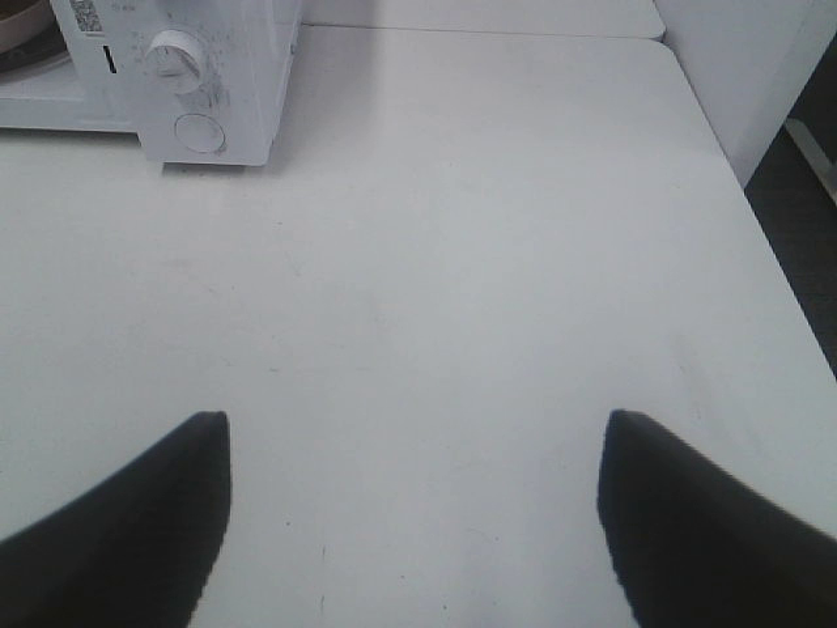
Sorting detections by x descending, would the microwave near x=187, y=75 come before or after an object sitting exactly at the image centre?
after
Suppose a robot drags the microwave near x=187, y=75 a little to the left. Relative to the image, is that away from the centre or toward the centre?
away from the centre
To separate the round button near x=199, y=131 from the gripper, is it good advice to move the round button near x=199, y=131 toward the camera image's left?
yes
